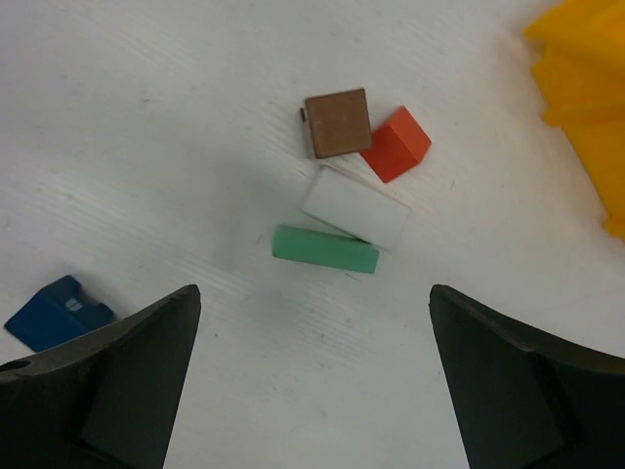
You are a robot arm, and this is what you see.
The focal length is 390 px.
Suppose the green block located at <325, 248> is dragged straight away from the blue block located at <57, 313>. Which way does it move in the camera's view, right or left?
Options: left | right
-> right
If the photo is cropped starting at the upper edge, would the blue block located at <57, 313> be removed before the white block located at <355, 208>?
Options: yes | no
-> no
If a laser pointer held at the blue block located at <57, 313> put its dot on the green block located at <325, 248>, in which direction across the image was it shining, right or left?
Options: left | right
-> right
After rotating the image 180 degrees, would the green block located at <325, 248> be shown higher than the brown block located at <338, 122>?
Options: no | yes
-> yes
